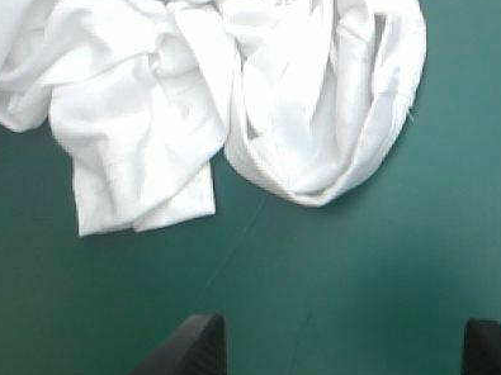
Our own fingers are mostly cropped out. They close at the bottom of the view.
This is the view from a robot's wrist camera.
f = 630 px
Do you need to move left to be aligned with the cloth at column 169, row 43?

yes

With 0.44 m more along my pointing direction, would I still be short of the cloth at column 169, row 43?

no

